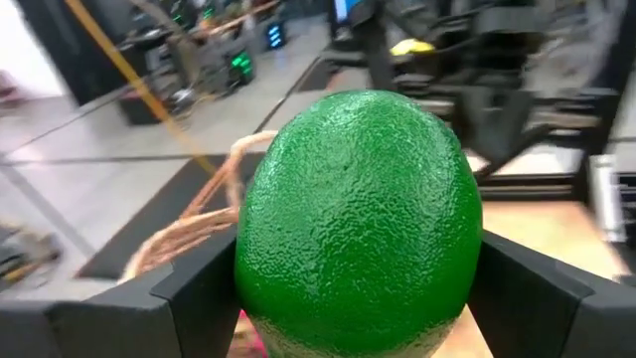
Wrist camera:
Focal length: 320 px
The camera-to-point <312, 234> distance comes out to 3 inches.
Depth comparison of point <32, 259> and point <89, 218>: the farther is point <89, 218>.
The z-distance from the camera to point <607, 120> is 21 inches.
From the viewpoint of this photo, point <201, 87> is 185 inches away.
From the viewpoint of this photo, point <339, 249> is 3 inches away.
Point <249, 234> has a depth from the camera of 3 inches.
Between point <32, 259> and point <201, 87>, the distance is 124 inches.
